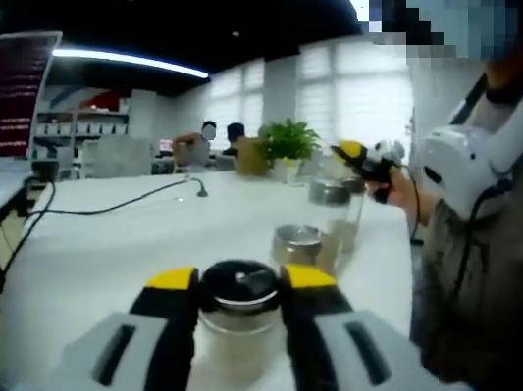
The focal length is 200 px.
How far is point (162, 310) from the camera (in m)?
0.068
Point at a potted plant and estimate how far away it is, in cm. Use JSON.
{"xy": [288, 143], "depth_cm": 111.7}
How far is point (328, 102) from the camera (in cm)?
254.1
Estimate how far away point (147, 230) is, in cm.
35.2
